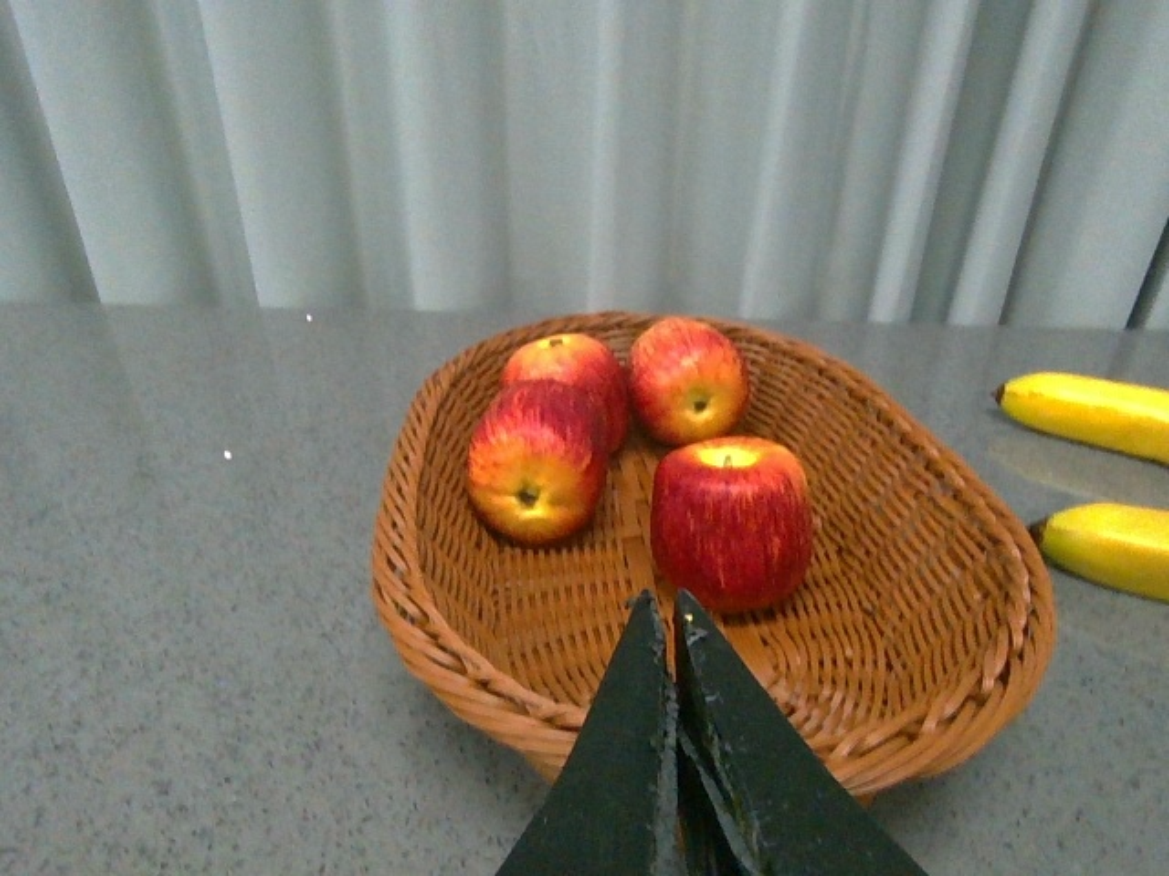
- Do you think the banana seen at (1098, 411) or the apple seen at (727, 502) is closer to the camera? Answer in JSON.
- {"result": "apple"}
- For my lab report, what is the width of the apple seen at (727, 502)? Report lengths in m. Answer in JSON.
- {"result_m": 0.062}
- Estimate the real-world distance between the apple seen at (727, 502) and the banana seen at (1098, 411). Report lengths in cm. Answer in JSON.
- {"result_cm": 32.6}
